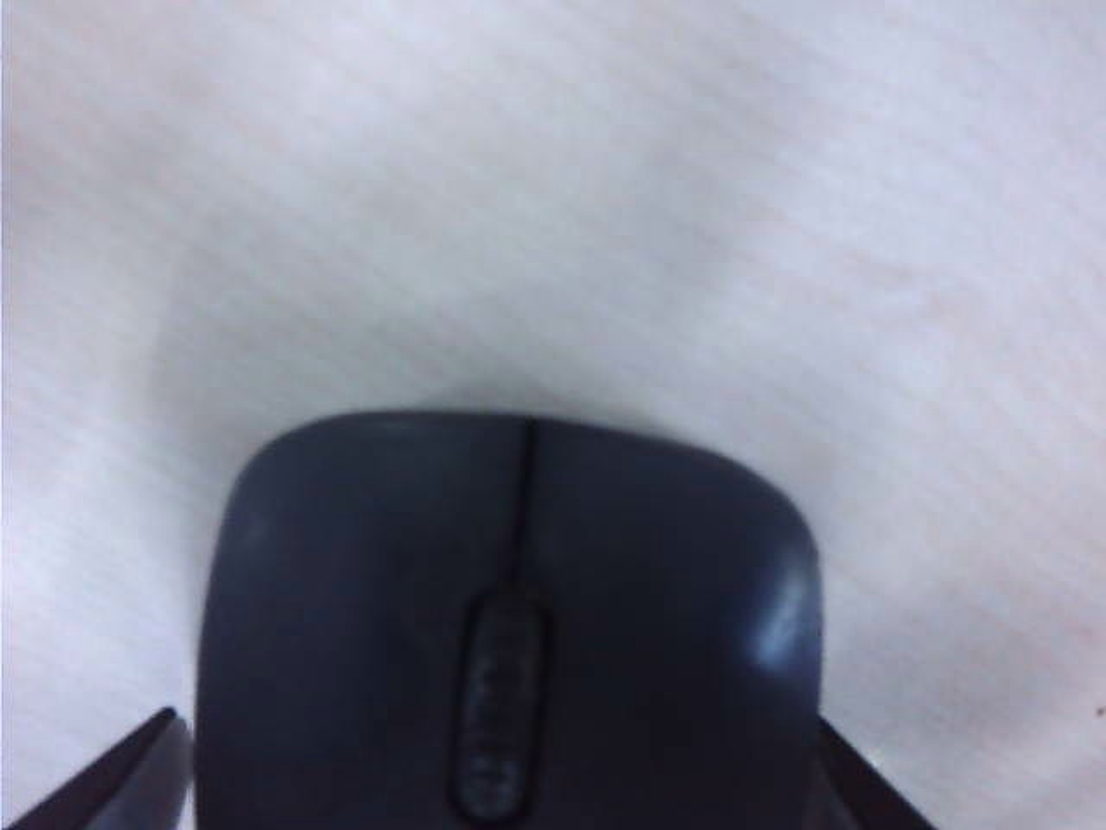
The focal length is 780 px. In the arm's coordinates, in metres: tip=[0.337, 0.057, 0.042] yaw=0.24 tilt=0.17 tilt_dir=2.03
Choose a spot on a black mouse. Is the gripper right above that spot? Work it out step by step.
Black mouse: pixel (503, 642)
Going straight down, the gripper lands at: (489, 718)
Gap right in the picture ≈ 0.002 m
Gap up in the picture ≈ 0.016 m
Picture right, in the arm's axes = (cos(yaw), sin(yaw)) = (cos(0.24), sin(0.24)) = (0.971, 0.238)
Picture up, in the arm's axes = (-sin(yaw), cos(yaw)) = (-0.238, 0.971)
Move = gap right × picture right + gap up × picture up = 0.002 × (0.971, 0.238) + 0.016 × (-0.238, 0.971) = (-0.002, 0.016) m
New position = tip + move = (0.337, 0.057) + (-0.002, 0.016) = (0.335, 0.073) m
Distance to move = √((-0.002)² + 0.016²) = 0.016 m
Lined up (within 0.02 m)? 0.016 < 0.02, so yes
